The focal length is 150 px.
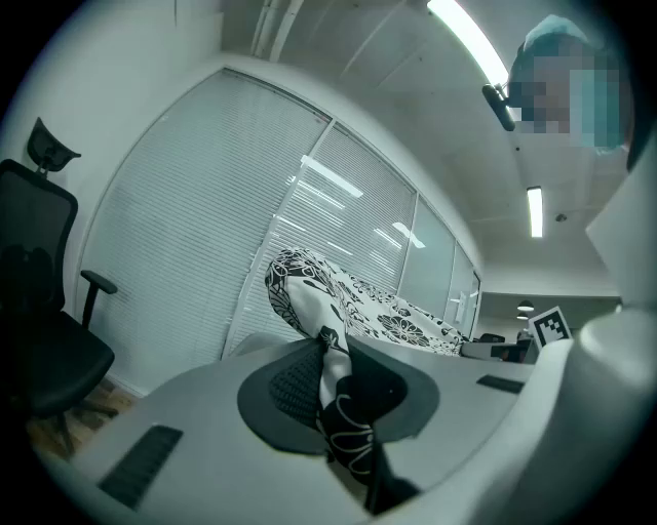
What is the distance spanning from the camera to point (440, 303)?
85.9 cm

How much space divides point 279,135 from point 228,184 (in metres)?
0.224

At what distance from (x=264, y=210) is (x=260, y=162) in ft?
0.507

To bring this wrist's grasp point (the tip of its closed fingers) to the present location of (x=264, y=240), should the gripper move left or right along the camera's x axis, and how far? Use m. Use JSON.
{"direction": "left", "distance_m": 0.213}

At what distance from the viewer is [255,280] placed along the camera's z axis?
0.479 meters

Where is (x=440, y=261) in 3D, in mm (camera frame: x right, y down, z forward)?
(652, 2, 796)

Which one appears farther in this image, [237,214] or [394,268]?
[394,268]

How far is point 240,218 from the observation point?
42.5 centimetres

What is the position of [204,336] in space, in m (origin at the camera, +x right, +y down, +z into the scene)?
(-0.445, 0.269, 0.432)

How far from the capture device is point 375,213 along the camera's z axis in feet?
2.005

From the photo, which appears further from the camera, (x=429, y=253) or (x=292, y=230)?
(x=429, y=253)

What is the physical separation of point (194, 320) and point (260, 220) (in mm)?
421

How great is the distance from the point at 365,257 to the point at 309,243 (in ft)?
0.797

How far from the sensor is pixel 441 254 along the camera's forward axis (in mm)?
789

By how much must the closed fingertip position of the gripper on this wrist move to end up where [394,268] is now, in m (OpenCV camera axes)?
(0.294, -0.023, 0.577)

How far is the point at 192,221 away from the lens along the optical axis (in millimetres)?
386

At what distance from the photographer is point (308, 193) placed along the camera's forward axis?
500 mm

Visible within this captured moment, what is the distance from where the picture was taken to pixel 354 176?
0.553 m

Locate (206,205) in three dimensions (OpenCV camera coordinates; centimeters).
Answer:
(-37.3, -17.1, 38.4)

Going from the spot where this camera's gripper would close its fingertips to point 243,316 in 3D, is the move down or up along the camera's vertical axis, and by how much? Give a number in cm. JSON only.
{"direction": "down", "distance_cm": 13.2}

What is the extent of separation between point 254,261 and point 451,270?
1.097m

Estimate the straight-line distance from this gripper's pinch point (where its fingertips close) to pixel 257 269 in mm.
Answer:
449

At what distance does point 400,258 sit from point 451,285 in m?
0.513

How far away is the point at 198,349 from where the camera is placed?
1.368 feet

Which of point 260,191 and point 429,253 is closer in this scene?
point 260,191
